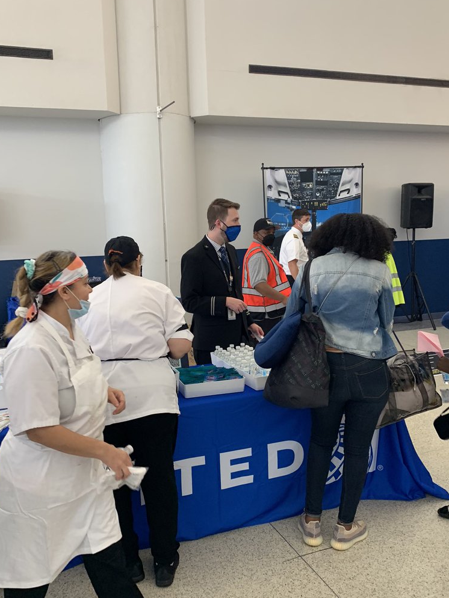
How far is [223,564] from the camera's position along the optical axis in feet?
7.52

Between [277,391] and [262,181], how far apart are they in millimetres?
4709

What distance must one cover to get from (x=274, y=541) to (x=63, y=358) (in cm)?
151

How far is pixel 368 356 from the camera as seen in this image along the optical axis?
7.19ft

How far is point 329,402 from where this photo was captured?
2250 millimetres

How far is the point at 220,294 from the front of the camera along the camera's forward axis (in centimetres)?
318

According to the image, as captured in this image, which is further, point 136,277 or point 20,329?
point 136,277

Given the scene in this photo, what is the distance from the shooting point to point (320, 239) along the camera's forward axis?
2218 mm

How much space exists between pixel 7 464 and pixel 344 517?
1.54m

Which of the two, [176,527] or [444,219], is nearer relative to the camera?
[176,527]

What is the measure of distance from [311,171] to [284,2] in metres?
1.89

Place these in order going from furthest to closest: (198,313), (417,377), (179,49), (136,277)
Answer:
(179,49)
(198,313)
(417,377)
(136,277)

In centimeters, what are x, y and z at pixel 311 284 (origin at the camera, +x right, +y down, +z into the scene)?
(36, -6, 220)

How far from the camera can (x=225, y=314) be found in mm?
3119

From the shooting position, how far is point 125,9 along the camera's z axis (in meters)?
5.41

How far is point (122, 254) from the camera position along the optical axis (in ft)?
6.57

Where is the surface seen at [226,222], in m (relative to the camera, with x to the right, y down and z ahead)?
(0.01, -0.45, 3.13)

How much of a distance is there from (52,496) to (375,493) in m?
1.88

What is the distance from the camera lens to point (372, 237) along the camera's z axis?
2132mm

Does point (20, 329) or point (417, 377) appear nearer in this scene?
point (20, 329)

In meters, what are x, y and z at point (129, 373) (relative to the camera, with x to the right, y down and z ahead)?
(-0.35, 0.28, 1.97)

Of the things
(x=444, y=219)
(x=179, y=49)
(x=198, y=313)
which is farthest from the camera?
(x=444, y=219)

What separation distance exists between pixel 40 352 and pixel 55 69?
4566mm
